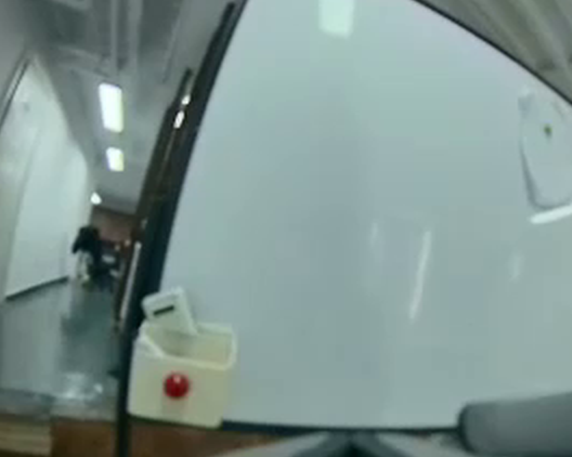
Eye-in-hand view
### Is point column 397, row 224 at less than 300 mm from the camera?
No.

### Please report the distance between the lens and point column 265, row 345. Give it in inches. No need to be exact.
19 in.

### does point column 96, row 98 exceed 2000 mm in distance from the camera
Yes.

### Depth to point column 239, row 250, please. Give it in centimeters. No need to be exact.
51 cm.

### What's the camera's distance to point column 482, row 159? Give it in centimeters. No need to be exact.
62 cm.

